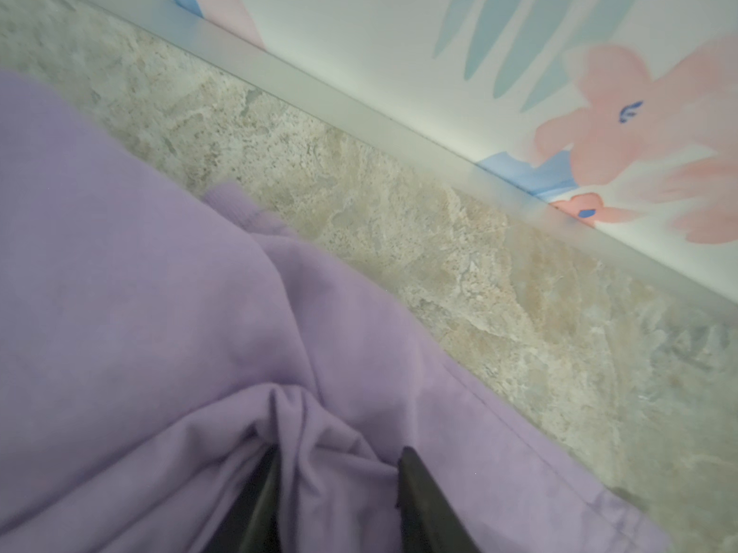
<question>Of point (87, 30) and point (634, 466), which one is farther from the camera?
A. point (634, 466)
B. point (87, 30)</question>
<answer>A. point (634, 466)</answer>
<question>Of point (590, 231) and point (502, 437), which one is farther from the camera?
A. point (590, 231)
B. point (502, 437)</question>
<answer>A. point (590, 231)</answer>
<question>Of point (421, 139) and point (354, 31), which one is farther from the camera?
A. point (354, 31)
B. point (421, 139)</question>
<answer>B. point (421, 139)</answer>
